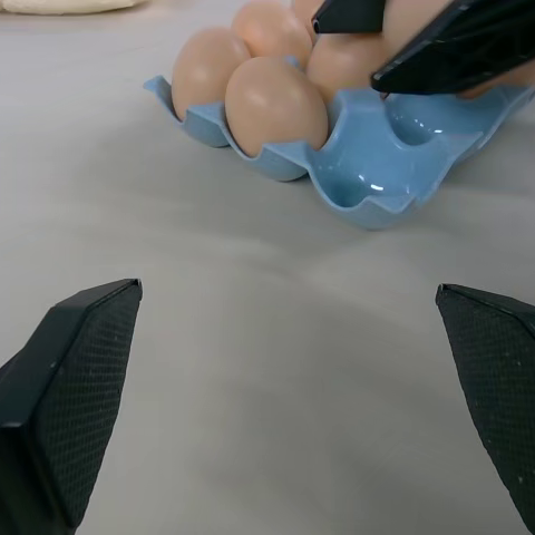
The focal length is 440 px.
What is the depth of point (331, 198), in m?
0.17
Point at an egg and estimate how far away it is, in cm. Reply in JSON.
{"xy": [273, 103], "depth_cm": 16.8}
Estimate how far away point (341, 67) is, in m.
0.19
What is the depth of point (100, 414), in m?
0.08
